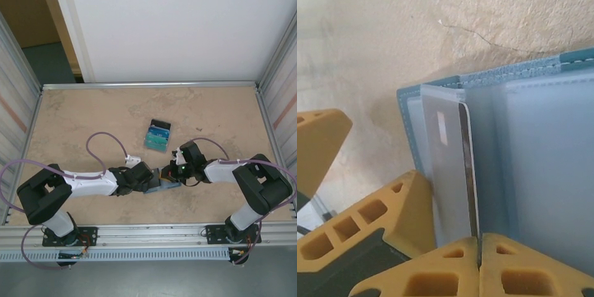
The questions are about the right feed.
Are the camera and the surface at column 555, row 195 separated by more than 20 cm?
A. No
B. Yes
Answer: A
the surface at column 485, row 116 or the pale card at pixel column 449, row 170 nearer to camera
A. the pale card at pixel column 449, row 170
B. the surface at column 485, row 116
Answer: B
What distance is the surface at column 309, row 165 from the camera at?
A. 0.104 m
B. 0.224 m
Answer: B
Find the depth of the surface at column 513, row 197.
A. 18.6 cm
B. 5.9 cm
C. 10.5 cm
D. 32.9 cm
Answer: C
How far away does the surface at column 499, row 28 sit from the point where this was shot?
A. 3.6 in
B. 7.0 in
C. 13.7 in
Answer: A
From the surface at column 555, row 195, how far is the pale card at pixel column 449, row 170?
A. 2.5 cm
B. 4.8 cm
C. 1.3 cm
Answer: B
